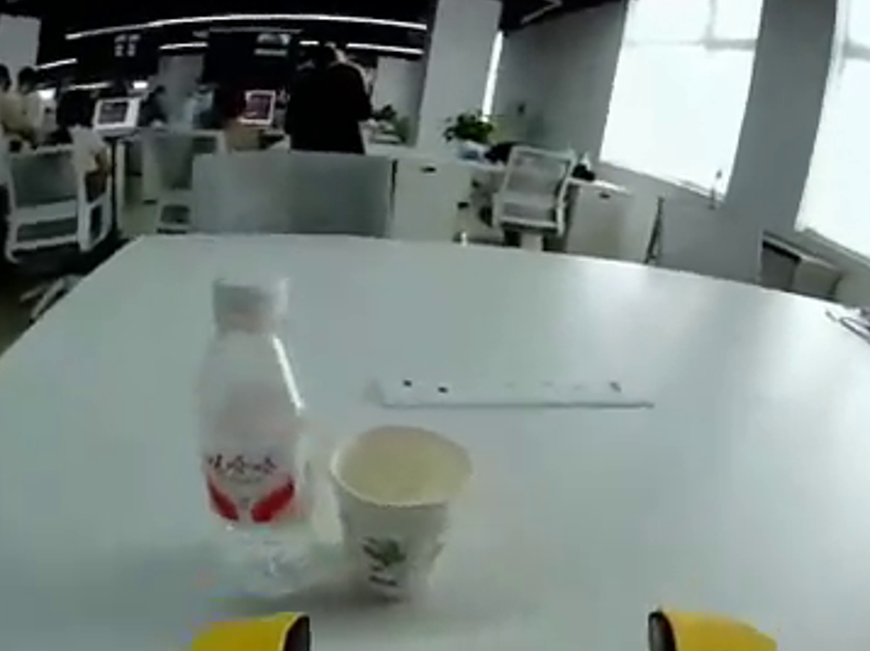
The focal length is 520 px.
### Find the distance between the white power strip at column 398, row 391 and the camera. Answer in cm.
47.3cm

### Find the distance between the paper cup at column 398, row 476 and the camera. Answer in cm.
28.0cm

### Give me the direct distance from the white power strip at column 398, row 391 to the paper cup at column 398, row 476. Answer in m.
0.201m

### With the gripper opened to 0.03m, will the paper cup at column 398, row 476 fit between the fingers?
No

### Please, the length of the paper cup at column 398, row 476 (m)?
0.085m

